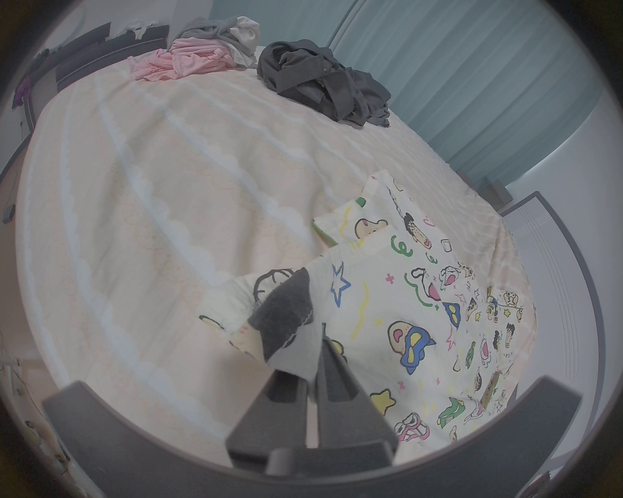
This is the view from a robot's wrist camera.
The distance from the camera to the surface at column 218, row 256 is 4 inches.
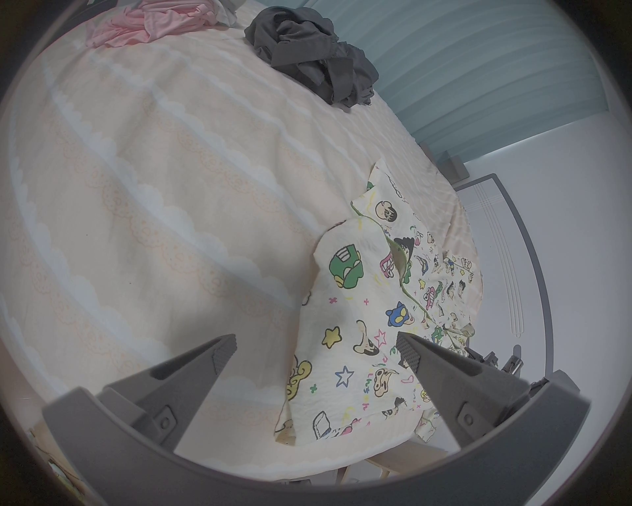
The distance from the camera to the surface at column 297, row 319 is 5 inches.
